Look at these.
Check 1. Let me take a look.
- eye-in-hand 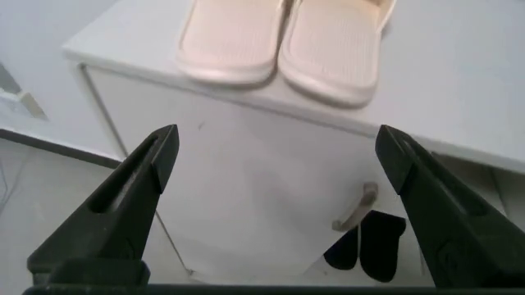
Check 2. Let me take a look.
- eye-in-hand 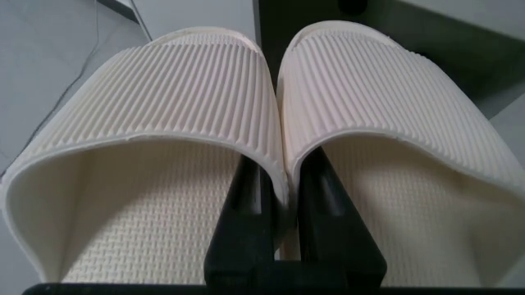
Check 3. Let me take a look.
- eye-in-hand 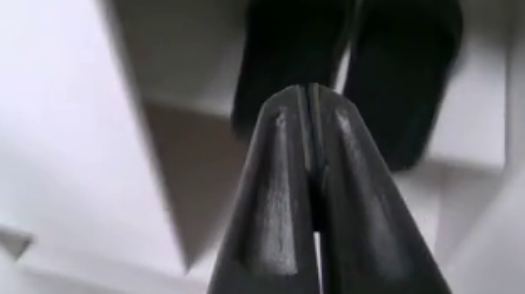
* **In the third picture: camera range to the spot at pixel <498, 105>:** 17.2 inches.
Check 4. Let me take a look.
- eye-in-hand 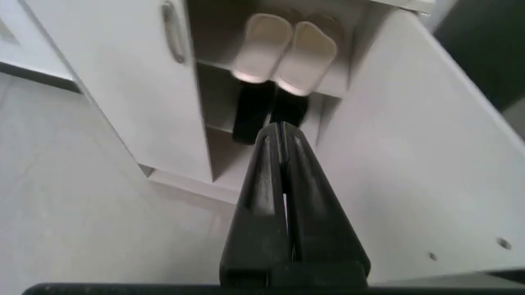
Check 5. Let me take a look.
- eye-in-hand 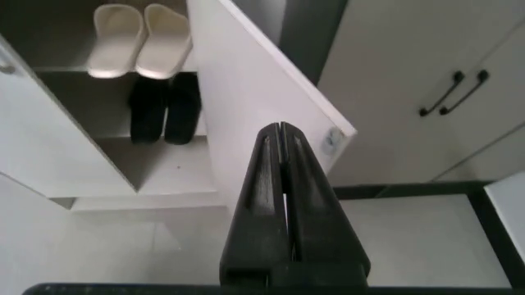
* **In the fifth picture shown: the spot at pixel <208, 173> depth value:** 37.2 inches.
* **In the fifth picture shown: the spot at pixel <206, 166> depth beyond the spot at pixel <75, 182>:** 6.2 inches.
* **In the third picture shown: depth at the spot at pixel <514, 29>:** 17.9 inches.
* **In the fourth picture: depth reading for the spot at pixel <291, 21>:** 20.5 inches.
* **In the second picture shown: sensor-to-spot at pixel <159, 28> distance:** 27.5 inches.
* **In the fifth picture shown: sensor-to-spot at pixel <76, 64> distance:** 19.8 inches.
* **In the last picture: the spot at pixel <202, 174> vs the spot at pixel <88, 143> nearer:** The spot at pixel <88, 143>.
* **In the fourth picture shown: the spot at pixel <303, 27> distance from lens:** 19.5 inches.
